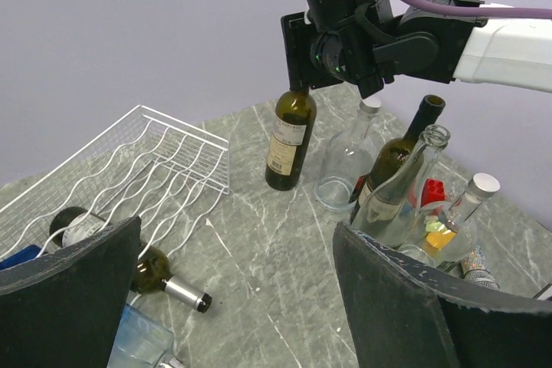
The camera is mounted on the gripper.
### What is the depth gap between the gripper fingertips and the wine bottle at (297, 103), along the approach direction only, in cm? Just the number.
37.9

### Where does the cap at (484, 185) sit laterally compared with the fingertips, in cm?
right by 30.3

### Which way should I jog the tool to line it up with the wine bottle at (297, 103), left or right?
right

